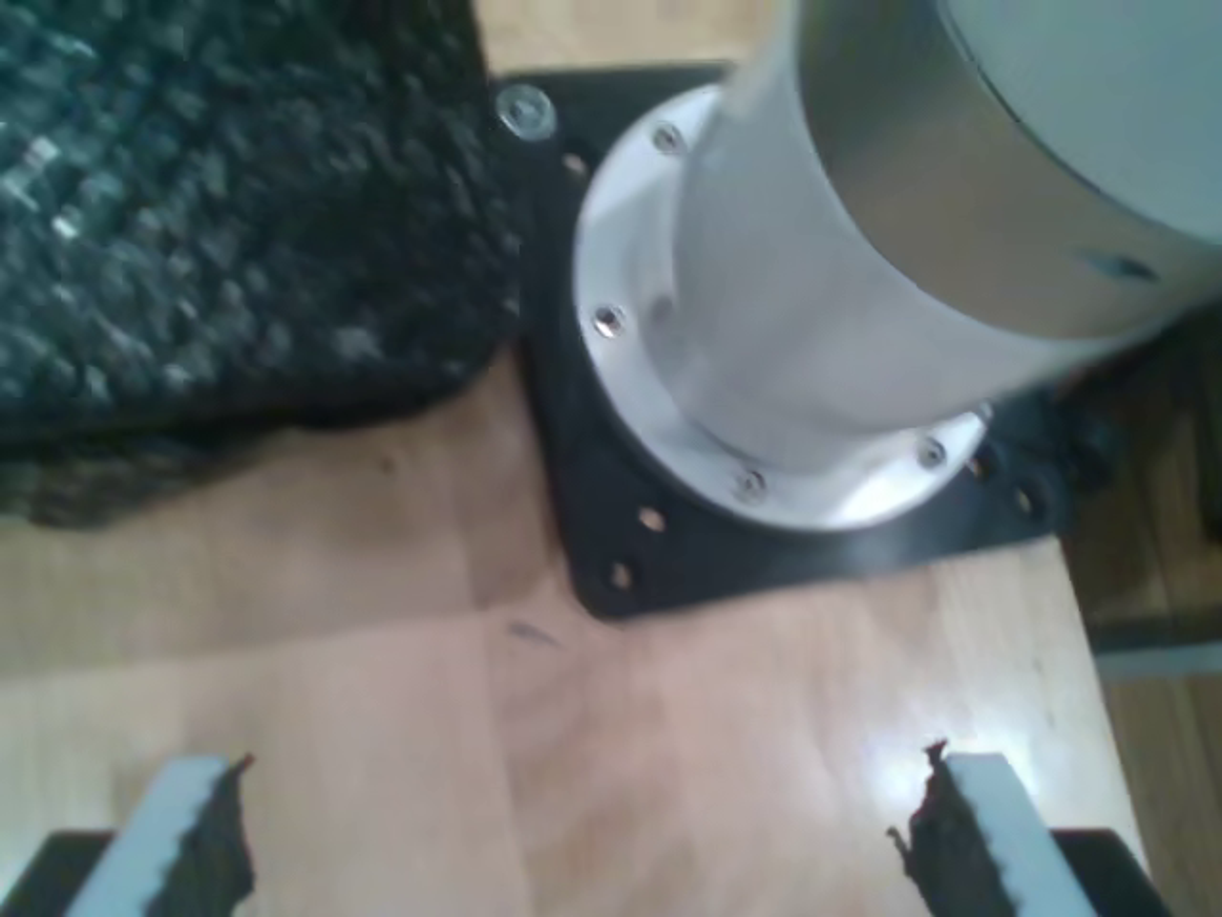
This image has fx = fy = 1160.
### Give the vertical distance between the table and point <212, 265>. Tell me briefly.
Point <212, 265> is 3.7 inches above the table.

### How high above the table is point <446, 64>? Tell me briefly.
Relative to the table, the height of point <446, 64> is 3.5 inches.

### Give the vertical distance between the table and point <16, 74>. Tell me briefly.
Measured up from the table, point <16, 74> is at 3.7 inches.

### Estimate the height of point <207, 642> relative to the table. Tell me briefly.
Relative to the table, the height of point <207, 642> is 0.0 inches.

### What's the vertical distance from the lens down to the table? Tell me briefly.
The camera is 11.2 inches above the table.

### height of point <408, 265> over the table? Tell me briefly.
Relative to the table, the height of point <408, 265> is 3.6 inches.

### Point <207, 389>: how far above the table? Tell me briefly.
Measured up from the table, point <207, 389> is at 3.6 inches.

